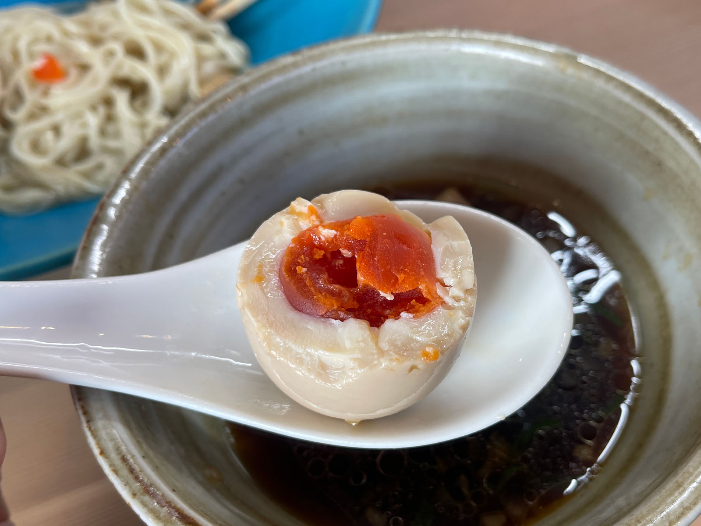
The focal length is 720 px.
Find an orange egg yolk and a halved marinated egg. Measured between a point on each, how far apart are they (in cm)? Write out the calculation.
Orange egg yolk: pixel (361, 269), depth ≈ 12.8 cm
Halved marinated egg: pixel (357, 301), depth ≈ 13.1 cm
Offset across the image ≈ 0.6 cm
Depth offset = 13.1 − 12.8 = 0.3 cm
Straight-line distance = √(offset across the image² + depth offset²) = √(0.6² + 0.3²) = 0.7 cm
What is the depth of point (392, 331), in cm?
12.8
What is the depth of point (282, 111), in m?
0.17
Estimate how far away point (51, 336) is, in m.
0.14
